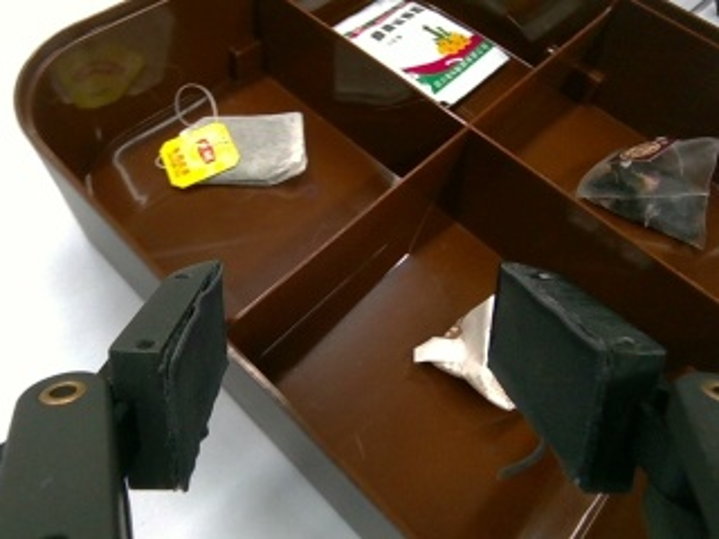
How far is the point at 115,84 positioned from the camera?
199 millimetres

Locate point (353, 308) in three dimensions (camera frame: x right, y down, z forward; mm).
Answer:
(-3, 16, 199)

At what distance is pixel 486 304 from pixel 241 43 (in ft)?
0.58

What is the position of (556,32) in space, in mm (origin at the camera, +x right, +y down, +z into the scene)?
(107, -130, 275)

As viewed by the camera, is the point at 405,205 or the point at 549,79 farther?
the point at 549,79

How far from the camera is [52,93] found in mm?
171

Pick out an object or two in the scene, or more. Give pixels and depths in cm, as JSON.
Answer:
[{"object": "yellow tag", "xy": [234, 151], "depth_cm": 21.7}, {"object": "printed white sachet", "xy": [425, 46], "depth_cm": 28.0}, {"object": "dark pyramid tea bag", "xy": [654, 185], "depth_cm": 23.4}, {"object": "crumpled white packet", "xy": [463, 353], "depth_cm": 18.2}]

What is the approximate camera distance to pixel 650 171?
9.15 inches

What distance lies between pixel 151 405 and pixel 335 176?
0.18 metres

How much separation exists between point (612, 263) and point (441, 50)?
0.16 m

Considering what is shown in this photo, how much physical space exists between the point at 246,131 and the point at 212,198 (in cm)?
3.7

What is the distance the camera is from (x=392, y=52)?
273mm

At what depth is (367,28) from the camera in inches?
11.03

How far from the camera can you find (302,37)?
22.5 centimetres

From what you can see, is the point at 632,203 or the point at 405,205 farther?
the point at 632,203

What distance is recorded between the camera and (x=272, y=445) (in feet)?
0.56

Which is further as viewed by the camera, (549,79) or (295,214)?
(549,79)

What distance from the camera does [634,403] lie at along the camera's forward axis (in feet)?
0.23
